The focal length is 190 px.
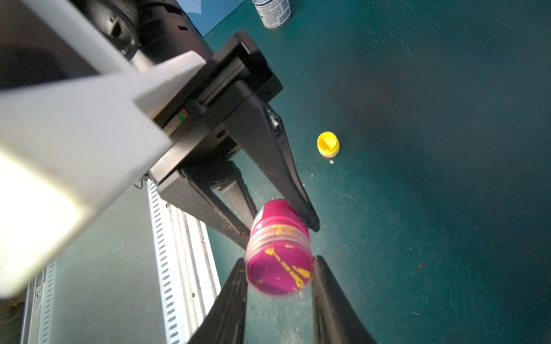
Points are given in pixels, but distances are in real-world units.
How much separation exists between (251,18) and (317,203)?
46.8 centimetres

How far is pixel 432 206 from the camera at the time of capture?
0.26 m

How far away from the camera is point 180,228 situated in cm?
40.2

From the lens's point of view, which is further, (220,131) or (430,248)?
(430,248)

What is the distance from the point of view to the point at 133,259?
1.397ft

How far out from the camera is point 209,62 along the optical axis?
0.331 feet

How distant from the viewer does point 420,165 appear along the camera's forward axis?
0.896 ft

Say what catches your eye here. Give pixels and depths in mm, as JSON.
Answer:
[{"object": "paint-smeared lid", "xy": [280, 268], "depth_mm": 88}]

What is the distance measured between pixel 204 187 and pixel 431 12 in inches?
17.71

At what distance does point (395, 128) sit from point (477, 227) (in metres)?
0.15

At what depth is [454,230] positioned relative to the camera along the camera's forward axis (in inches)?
9.48

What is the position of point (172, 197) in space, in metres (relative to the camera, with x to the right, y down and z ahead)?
(-0.060, 0.020, 0.112)

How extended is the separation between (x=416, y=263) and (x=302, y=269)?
0.24 metres

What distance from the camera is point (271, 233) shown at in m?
0.09

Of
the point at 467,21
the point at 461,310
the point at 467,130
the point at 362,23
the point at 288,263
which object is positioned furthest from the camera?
the point at 362,23

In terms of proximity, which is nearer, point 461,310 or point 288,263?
point 288,263

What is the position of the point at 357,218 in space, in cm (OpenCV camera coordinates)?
(12.0, 7.9, 28.4)

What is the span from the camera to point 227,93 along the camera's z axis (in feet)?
0.33
